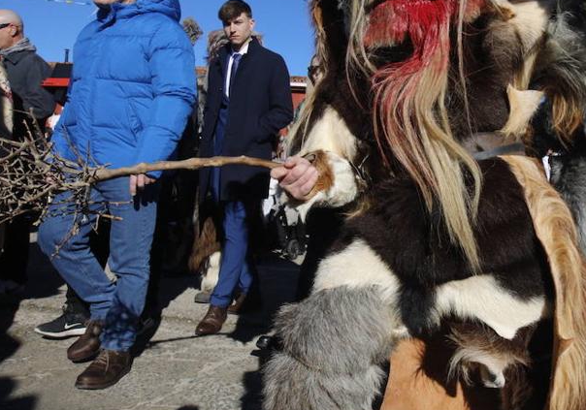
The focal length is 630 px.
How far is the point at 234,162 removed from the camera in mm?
2228

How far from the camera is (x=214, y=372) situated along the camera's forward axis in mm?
3545

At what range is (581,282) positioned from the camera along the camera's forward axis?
6.56 ft

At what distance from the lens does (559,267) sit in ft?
6.48

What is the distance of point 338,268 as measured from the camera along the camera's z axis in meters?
2.18

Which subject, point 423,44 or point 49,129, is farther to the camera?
point 49,129

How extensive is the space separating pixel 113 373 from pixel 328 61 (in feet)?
6.34

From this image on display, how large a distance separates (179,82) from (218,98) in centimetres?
141

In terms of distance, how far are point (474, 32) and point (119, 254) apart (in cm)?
216

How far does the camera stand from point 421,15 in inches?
85.8

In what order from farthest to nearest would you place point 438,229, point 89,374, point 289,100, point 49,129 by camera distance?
point 49,129 → point 289,100 → point 89,374 → point 438,229

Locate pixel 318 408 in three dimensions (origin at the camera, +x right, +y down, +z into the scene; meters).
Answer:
(0.09, 0.65, 2.08)

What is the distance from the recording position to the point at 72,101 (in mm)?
3631

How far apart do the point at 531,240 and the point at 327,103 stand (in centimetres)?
97

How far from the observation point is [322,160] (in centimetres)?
234

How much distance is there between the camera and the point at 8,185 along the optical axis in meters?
2.47

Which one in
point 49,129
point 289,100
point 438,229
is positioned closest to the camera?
point 438,229

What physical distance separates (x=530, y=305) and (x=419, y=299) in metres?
0.38

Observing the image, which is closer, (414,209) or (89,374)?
(414,209)

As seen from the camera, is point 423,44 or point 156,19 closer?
point 423,44

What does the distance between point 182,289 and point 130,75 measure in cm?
291

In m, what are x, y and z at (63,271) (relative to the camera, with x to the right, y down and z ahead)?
(-1.20, 0.35, 3.64)

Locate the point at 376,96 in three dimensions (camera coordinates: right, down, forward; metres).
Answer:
(0.30, -0.38, 2.20)
